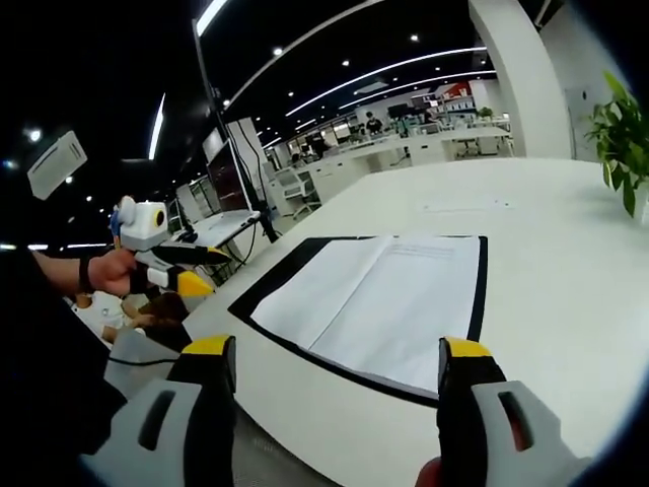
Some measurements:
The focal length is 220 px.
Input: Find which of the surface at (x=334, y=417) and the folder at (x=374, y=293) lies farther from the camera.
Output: the folder at (x=374, y=293)
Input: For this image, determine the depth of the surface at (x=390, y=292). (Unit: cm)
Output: 30.9cm
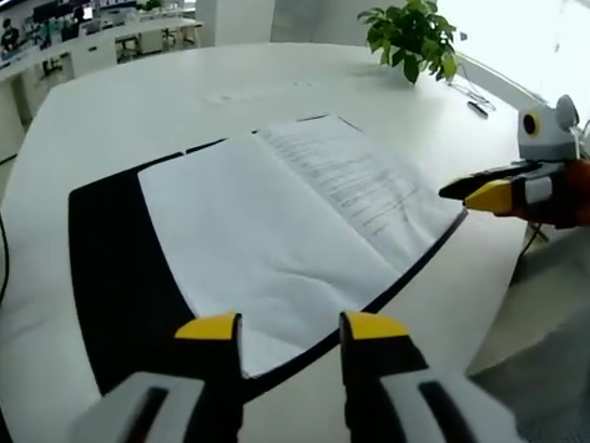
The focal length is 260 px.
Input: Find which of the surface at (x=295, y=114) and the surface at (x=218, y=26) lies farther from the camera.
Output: the surface at (x=218, y=26)
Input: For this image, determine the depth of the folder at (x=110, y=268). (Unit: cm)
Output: 21.5cm
